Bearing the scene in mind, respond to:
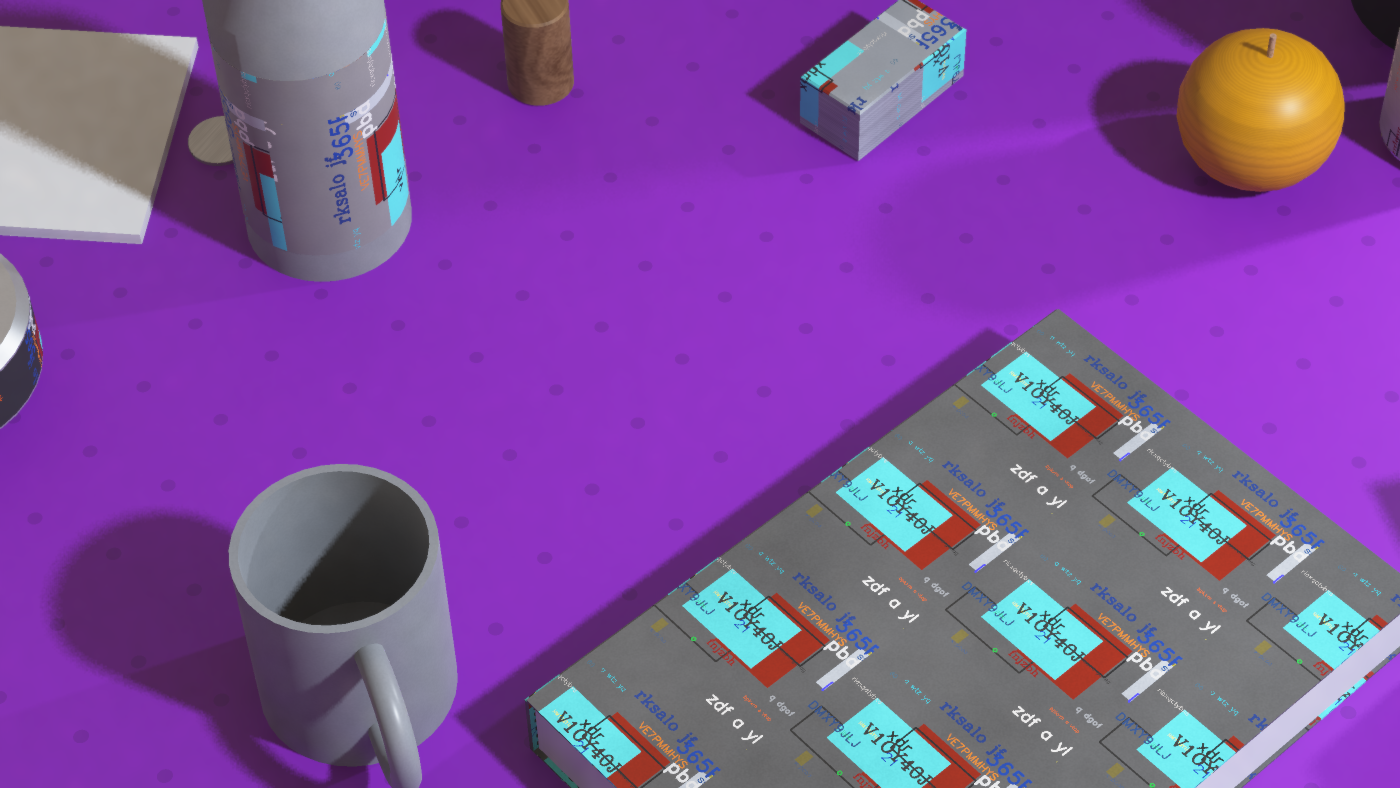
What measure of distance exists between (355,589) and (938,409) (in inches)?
8.35

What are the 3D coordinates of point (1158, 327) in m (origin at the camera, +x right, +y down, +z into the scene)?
(0.170, -0.025, 1.141)

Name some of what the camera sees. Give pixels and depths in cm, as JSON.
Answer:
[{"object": "mug", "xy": [343, 575], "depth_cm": 105.1}, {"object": "cylinder", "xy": [538, 50], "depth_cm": 119.4}]

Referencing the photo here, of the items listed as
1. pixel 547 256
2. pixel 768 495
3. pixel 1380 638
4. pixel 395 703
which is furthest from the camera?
pixel 547 256

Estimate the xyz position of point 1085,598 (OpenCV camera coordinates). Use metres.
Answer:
(0.128, 0.068, 1.027)

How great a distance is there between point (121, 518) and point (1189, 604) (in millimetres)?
375

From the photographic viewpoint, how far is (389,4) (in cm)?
125.7

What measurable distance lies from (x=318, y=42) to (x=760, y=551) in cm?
23.4

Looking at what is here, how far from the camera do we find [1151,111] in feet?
3.97

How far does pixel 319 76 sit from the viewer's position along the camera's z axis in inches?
42.54

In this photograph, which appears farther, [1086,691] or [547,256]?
[547,256]

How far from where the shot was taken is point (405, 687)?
1.00 meters

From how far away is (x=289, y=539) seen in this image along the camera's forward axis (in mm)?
1024

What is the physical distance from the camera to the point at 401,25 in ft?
4.10

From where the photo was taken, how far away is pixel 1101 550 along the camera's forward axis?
1.04m

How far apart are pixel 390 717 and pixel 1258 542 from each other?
0.30m

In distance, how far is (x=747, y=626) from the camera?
3.354 ft

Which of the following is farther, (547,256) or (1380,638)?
(547,256)
